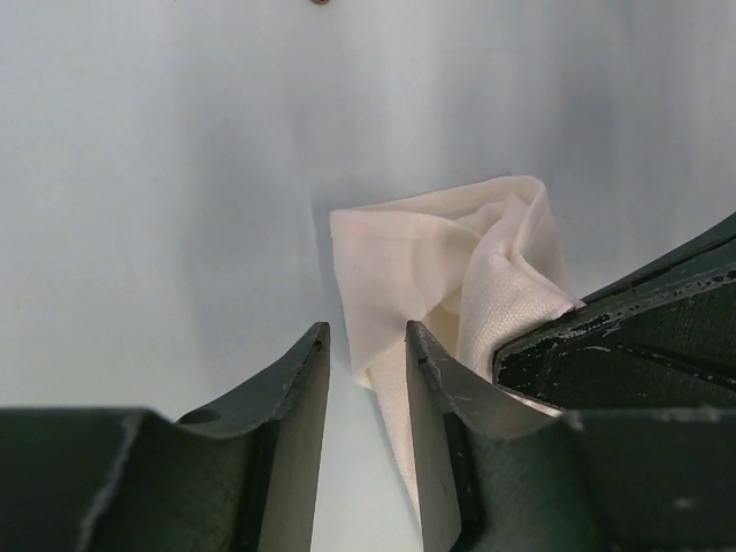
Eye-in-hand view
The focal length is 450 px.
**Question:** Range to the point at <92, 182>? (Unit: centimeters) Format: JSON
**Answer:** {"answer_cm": 15.3}

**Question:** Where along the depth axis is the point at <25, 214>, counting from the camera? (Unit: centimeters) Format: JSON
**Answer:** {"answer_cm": 15.1}

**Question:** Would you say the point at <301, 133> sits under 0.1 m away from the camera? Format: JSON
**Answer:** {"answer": false}

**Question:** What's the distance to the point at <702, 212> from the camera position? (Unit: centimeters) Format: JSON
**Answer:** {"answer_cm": 19.6}

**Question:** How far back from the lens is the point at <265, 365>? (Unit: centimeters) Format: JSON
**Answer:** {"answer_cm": 17.0}

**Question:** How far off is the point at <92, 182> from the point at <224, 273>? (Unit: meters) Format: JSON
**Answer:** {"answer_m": 0.054}

